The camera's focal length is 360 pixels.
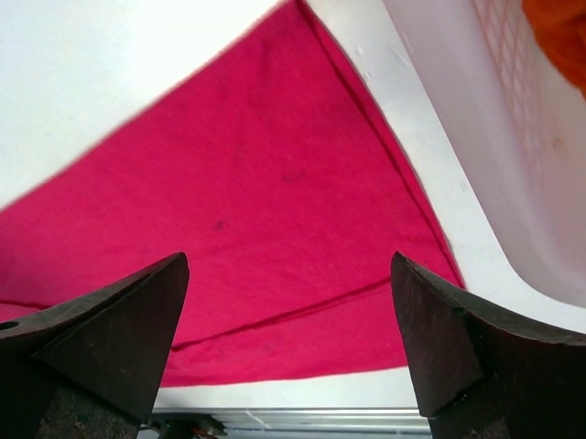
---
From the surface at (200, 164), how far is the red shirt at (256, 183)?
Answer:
1.7 in
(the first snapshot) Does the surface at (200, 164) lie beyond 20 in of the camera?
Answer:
No
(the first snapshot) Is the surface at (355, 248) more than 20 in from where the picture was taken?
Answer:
No
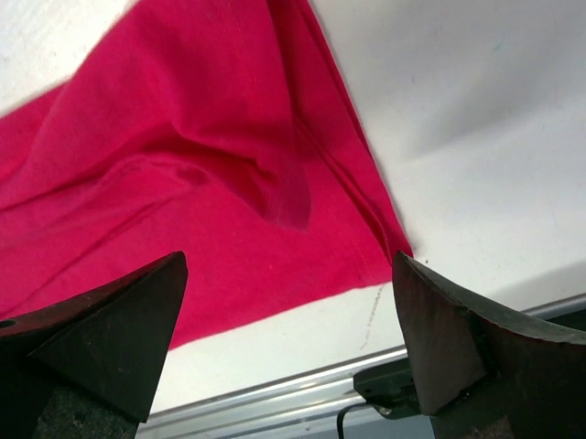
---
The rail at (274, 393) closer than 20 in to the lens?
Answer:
Yes
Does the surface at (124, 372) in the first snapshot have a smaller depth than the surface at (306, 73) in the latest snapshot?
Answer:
Yes
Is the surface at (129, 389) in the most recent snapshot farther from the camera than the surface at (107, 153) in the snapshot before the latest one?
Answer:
No
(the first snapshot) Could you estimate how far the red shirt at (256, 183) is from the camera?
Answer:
9.9 in
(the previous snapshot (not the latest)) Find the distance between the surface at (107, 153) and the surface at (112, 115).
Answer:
1.4 in
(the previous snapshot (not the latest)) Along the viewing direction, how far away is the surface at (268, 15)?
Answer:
7.0 in
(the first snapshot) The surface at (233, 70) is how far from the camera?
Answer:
7.9 in
